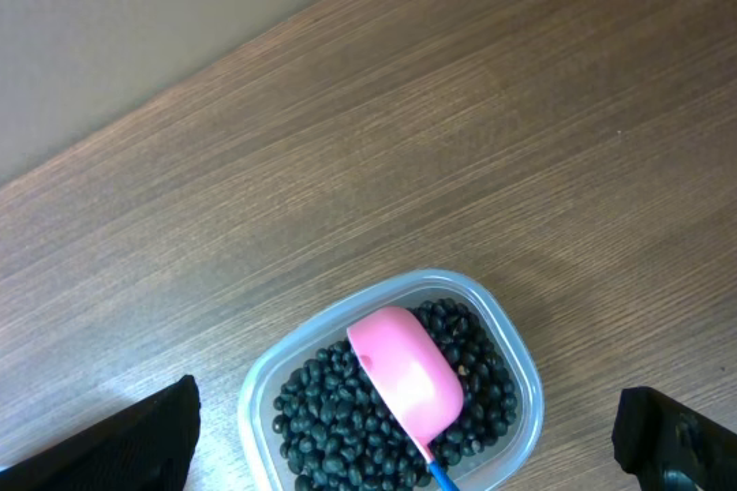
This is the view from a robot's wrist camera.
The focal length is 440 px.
Operator: Hey, is the hand aimed at the pink scoop to within about 0.03 m?
Robot: No.
Operator: Along the approach axis only, how far from the fingertips to the pink scoop?
Robot: 0.102 m.
